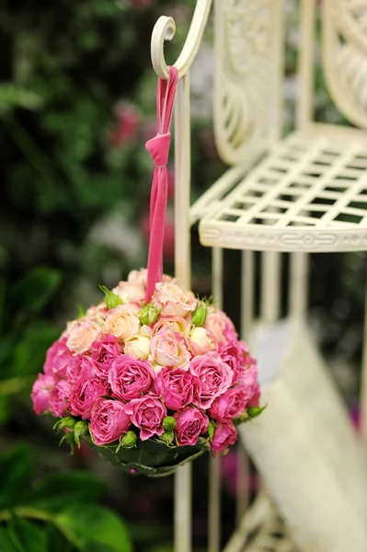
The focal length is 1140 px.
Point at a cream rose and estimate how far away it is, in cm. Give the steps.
Location: (168, 350)
Edges: (153, 337), (188, 367)
Size in pixels = √((188 - 153)² + (367 - 337)²) = 46 px
Real size ≈ 4.1 cm
Depth = focal length · real size / size in pixels = 1140 · 4.1 / 46 = 101.6 cm
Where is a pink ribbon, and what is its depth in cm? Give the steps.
Location: (160, 178)
Edges: (149, 301), (169, 67)
Size in pixels = √((169 - 149)² + (301 - 67)²) = 235 px
Real size ≈ 21.7 cm
Depth = focal length · real size / size in pixels = 1140 · 21.7 / 235 = 105.3 cm
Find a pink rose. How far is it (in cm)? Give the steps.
Location: (210, 378)
Edges: (205, 408), (212, 351)
Size in pixels = √((212 - 205)² + (408 - 351)²) = 57 px
Real size ≈ 5.1 cm
Depth = focal length · real size / size in pixels = 1140 · 5.1 / 57 = 102.0 cm
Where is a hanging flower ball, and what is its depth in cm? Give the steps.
Location: (149, 377)
Edges: (39, 375), (256, 379)
Size in pixels = √((256 - 39)² + (379 - 375)²) = 217 px
Real size ≈ 19.4 cm
Depth = focal length · real size / size in pixels = 1140 · 19.4 / 217 = 101.9 cm
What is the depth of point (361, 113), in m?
1.326
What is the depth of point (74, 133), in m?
1.556
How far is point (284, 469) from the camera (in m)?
1.214
